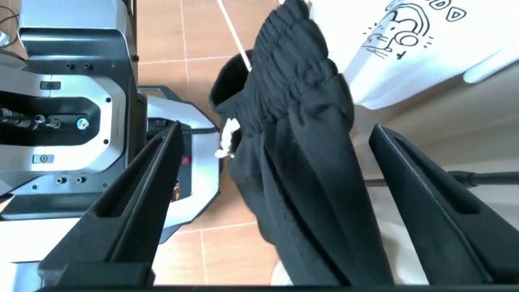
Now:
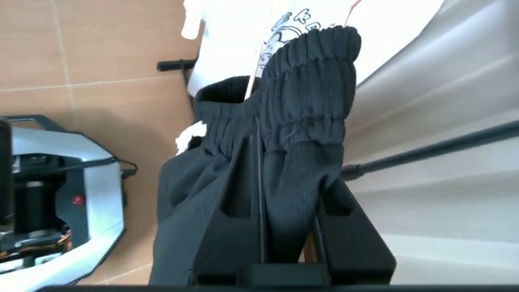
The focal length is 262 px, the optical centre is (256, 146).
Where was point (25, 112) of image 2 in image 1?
[154, 82]
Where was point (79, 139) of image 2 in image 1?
[190, 108]
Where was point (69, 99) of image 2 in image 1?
[185, 72]
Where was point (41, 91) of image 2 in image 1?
[166, 64]
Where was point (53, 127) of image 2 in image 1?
[173, 97]
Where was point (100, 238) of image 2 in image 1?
[199, 195]
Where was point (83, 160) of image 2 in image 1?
[192, 127]
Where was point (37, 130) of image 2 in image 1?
[161, 98]
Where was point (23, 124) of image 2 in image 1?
[152, 93]
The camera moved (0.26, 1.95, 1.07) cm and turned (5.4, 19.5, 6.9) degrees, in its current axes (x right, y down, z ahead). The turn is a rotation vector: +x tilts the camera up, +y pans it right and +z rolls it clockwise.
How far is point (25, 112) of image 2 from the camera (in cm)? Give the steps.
Same point in image 1: (154, 82)
Lens distortion: small
Corrected for the turn = (154, 82) rotated by (-5.4, -19.5, -6.9) degrees = (26, 118)
Parallax in y = 118 - 112 = 6 px, too small to triangulate
Depth by eye ≈ 103.5 cm
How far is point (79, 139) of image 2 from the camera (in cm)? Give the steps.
Same point in image 1: (190, 108)
Lens distortion: small
Corrected for the turn = (190, 108) rotated by (-5.4, -19.5, -6.9) degrees = (79, 144)
Parallax in y = 144 - 139 = 5 px, too small to triangulate
Depth by eye ≈ 87.9 cm
